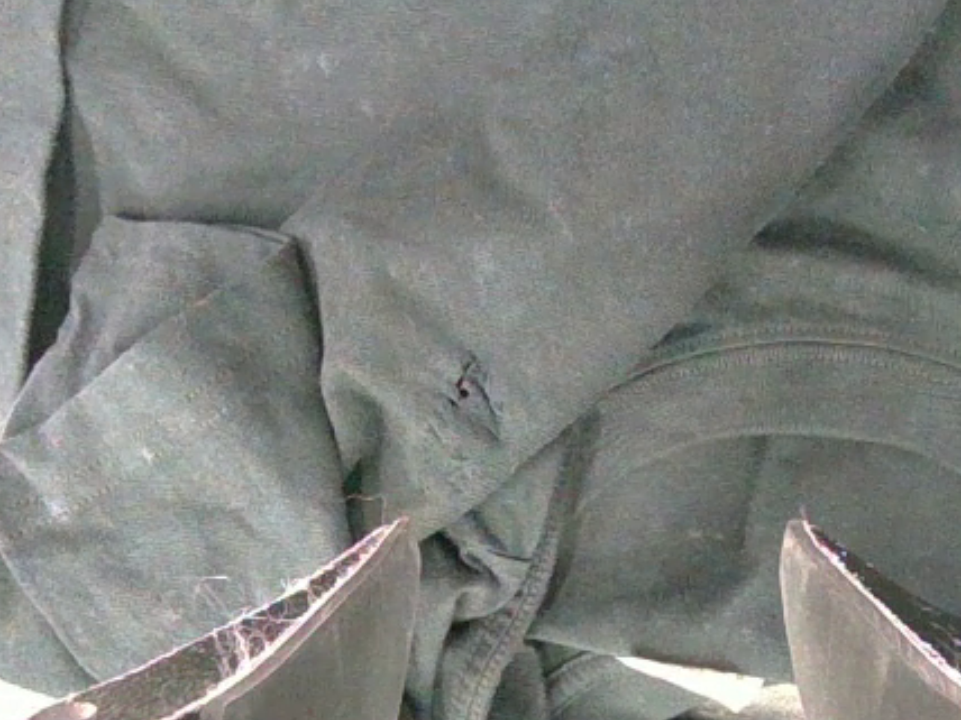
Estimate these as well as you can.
### What's the approach distance from the fingertips to the ribbed collar near (883, 400) (cm)?
6

### How far do I shift left or right to line up with the ribbed collar near (883, 400) (cm)? Use signs: + is right.
7

